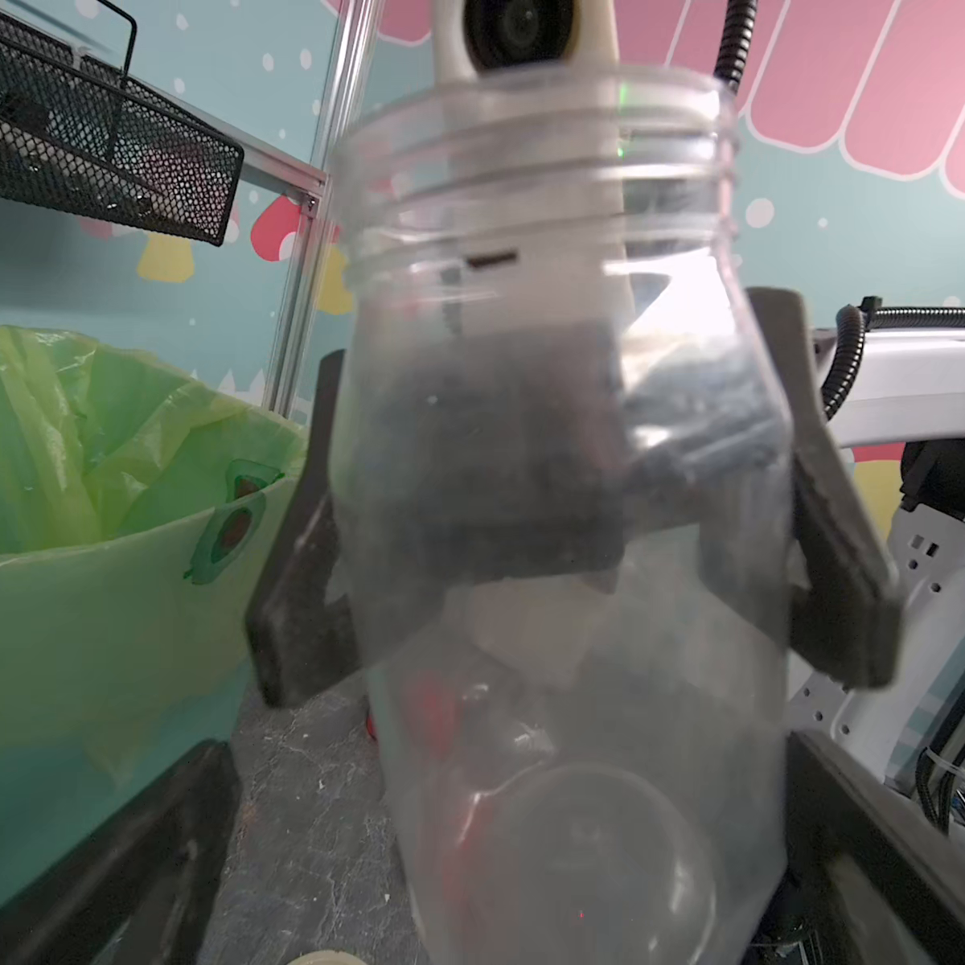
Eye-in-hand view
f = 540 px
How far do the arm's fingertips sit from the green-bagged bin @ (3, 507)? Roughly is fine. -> 13 in.
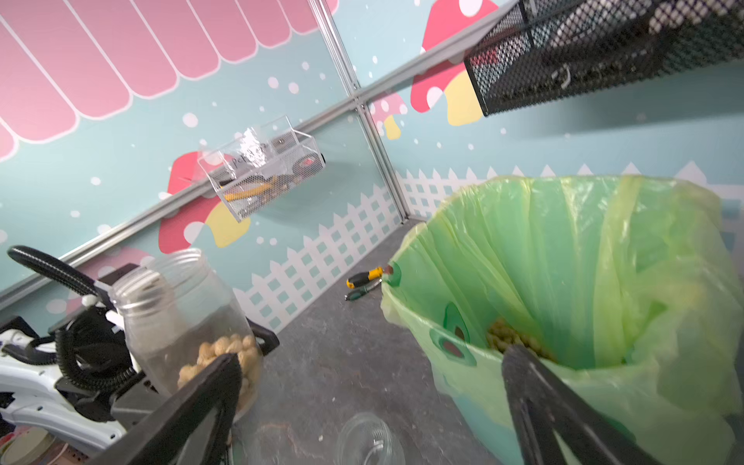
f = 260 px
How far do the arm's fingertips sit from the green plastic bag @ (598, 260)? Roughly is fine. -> 11 in.
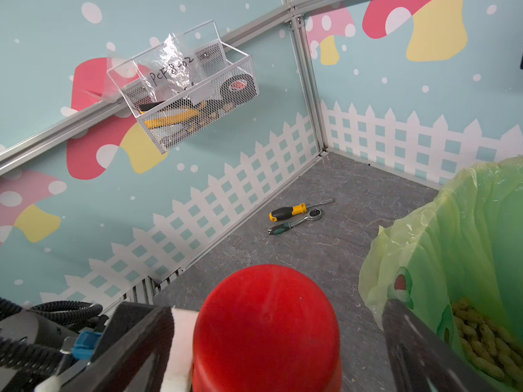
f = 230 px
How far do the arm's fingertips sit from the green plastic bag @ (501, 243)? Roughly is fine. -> 12 in.
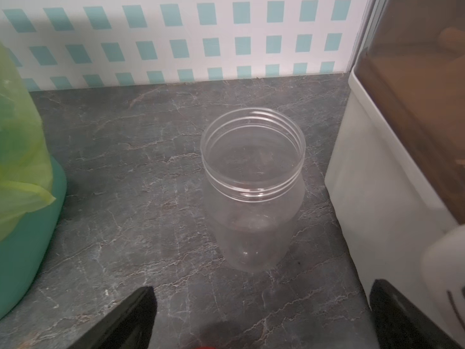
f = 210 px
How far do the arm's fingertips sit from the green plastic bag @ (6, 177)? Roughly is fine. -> 8 in.
